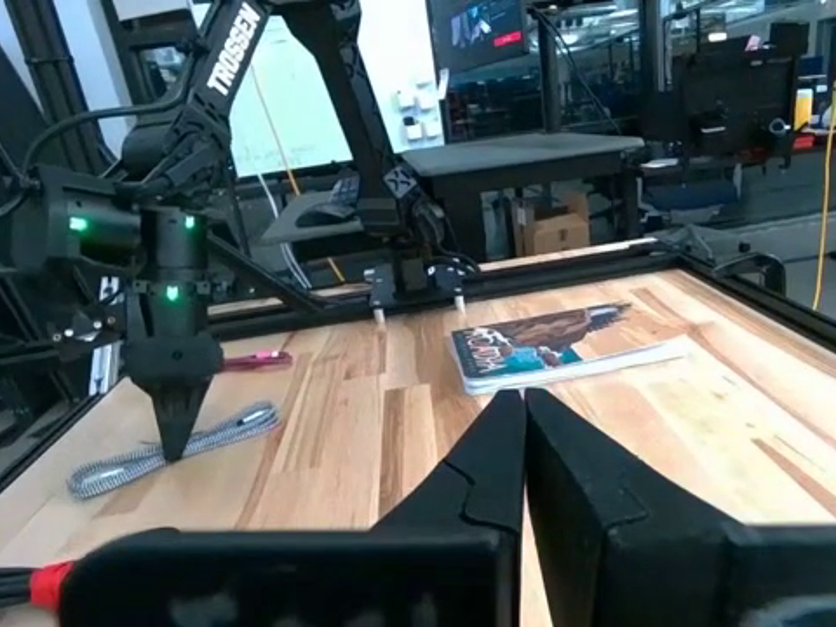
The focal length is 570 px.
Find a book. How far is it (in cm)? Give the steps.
Position in the image: (605, 338)
Edges: (459, 364), (666, 327)
Size in the image = sqrt((666 - 459)**2 + (364 - 327)**2) = 210 px
Real size ~ 22.0 cm
Depth = focal length * real size / size in the image = 570 * 22.0 / 210 = 59.7 cm
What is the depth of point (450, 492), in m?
0.066
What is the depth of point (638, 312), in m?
0.635
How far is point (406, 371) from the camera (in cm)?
57.4
